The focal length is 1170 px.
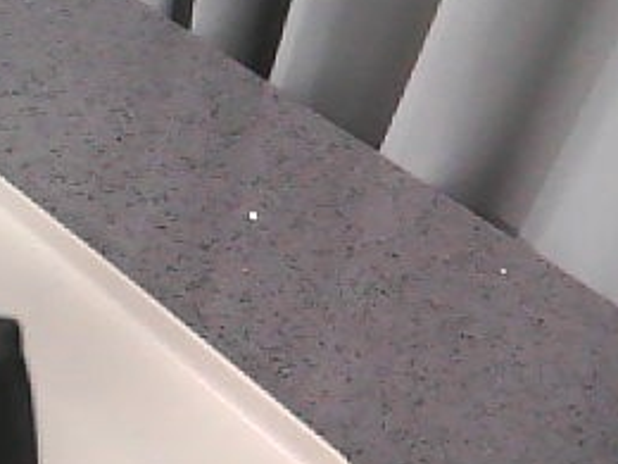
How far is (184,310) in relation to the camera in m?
0.537

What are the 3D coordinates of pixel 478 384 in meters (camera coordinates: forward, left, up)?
(0.550, -0.078, -0.069)

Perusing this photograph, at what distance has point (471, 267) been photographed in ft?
2.005

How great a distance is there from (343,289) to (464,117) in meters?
0.126

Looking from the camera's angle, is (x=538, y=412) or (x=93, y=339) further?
(x=538, y=412)

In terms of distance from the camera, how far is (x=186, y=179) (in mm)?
605

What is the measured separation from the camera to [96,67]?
656 mm

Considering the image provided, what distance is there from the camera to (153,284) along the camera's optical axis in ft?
1.788

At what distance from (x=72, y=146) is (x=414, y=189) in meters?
0.187

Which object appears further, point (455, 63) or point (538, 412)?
point (455, 63)

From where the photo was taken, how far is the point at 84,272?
1.743 ft

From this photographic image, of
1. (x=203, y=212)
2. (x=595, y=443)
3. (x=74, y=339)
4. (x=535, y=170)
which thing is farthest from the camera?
(x=535, y=170)

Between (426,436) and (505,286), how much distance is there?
0.383 feet

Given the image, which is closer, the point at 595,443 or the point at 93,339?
the point at 93,339

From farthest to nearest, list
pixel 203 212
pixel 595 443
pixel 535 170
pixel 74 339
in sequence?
pixel 535 170 → pixel 203 212 → pixel 595 443 → pixel 74 339

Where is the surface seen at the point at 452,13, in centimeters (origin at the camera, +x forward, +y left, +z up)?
(60.4, -7.6, 11.4)

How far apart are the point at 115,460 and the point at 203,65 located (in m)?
0.284

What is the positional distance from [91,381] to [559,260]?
276 millimetres

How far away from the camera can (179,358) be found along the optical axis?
51.0cm

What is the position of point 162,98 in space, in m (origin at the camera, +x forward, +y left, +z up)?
(0.652, 0.082, 0.074)

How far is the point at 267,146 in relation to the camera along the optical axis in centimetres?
64.3

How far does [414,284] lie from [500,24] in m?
0.139

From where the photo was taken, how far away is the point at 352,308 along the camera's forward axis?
1.860 feet
